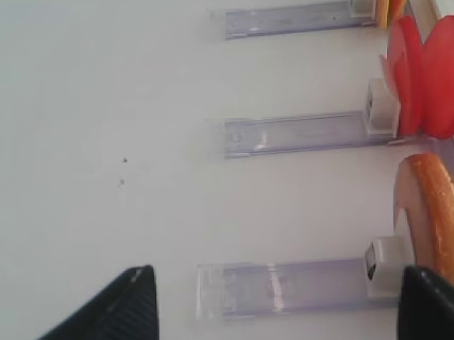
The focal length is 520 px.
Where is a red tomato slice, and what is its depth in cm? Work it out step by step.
Pixel: (403, 70)
Endpoints: (399, 20), (406, 135)
Apparent size = √((406 - 399)² + (135 - 20)²) = 115 px
Physical size ≈ 7.8 cm
Depth = focal length × physical size / apparent size = 520 × 7.8 / 115 = 35.3 cm
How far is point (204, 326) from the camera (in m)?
0.319
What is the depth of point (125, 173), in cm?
39.3
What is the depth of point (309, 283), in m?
0.329
